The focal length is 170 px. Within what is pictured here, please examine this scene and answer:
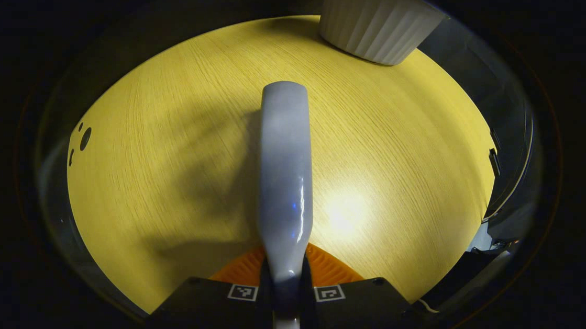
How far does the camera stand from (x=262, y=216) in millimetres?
104

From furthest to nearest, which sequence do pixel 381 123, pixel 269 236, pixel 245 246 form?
pixel 381 123 > pixel 245 246 > pixel 269 236

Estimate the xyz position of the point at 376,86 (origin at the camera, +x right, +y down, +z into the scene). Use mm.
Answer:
(122, -130, 197)

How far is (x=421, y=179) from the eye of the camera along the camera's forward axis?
17.1 centimetres

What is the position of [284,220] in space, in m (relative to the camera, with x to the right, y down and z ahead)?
(-0.005, 0.040, 0.100)

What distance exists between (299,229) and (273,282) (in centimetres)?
4.8

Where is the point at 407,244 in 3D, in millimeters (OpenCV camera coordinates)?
(144, 111, 151)

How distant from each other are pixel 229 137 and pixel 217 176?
4.6cm

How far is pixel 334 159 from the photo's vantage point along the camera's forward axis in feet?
0.539

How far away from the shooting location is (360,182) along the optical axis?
0.162 meters

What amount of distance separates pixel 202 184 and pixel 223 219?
4.4 cm

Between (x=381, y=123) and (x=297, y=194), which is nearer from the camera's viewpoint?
(x=297, y=194)

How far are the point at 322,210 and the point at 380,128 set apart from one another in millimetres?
129

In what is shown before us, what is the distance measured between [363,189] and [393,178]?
4.4 cm

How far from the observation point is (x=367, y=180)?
16.3 cm

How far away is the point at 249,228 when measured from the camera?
0.141 metres

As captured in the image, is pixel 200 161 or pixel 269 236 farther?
pixel 200 161

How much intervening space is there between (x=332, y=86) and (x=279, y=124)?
4.87 inches

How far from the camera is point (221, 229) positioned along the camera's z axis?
0.138 m

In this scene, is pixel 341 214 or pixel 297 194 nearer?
pixel 297 194

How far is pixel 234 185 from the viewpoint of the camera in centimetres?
14.9

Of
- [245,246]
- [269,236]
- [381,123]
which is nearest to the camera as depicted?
[269,236]

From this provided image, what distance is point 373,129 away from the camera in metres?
0.177
